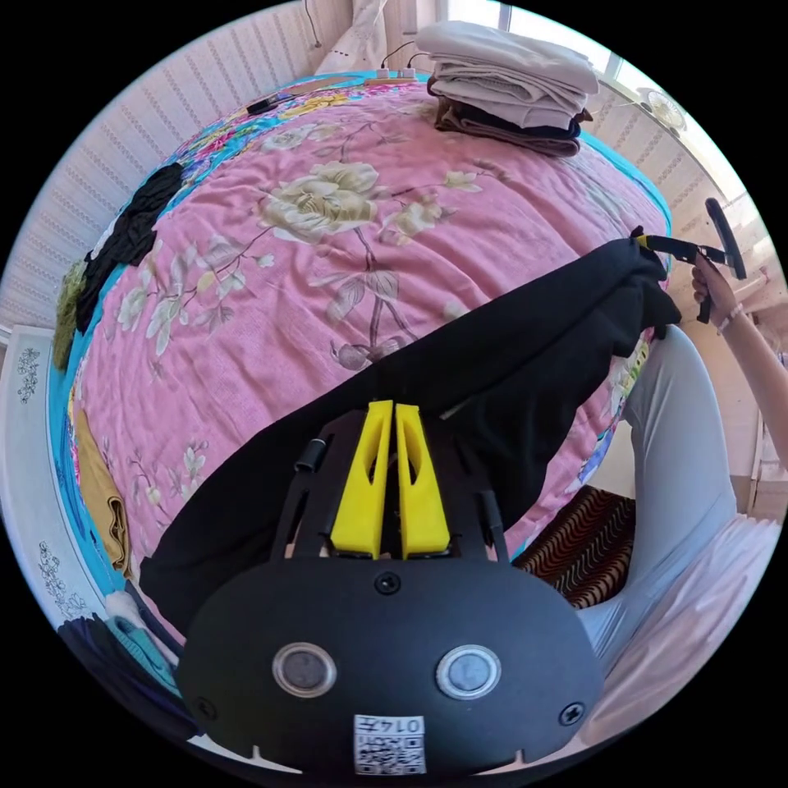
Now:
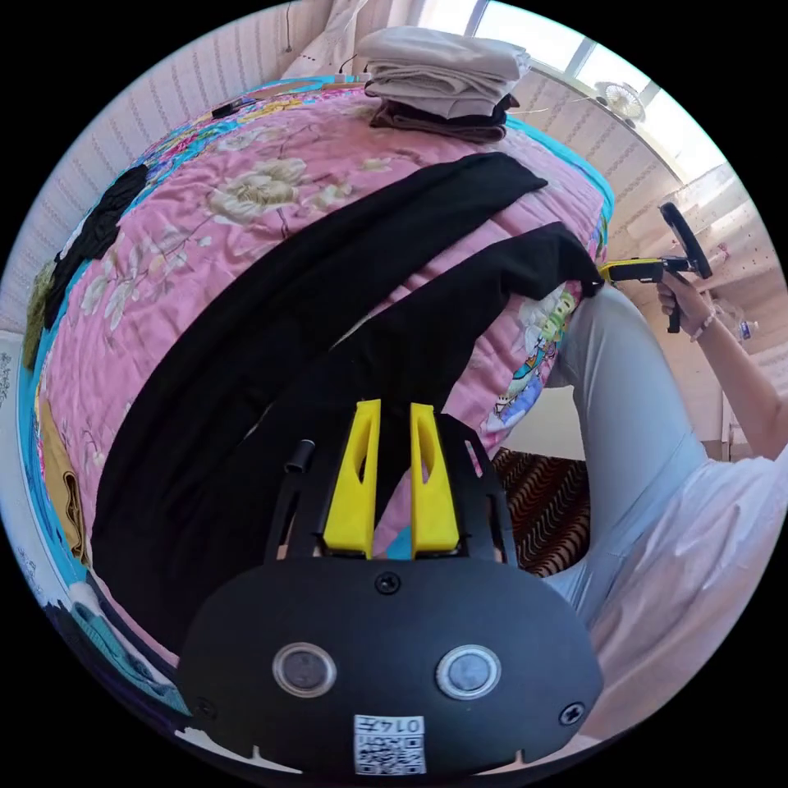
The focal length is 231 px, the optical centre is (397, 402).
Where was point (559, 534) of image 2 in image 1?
[601, 569]
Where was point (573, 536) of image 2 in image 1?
[613, 571]
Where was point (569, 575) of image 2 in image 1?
[605, 609]
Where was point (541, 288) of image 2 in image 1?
[629, 346]
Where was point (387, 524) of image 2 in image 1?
hidden
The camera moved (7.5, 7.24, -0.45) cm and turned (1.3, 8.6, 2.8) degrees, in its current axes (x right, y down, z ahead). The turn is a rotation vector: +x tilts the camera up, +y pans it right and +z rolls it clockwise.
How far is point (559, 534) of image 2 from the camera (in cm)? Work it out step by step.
In image 1: (601, 569)
Lens distortion: too large to triangulate
Depth ≈ 33.9 cm
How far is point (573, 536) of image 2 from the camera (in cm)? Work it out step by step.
In image 1: (613, 571)
Lens distortion: too large to triangulate
Depth ≈ 31.2 cm
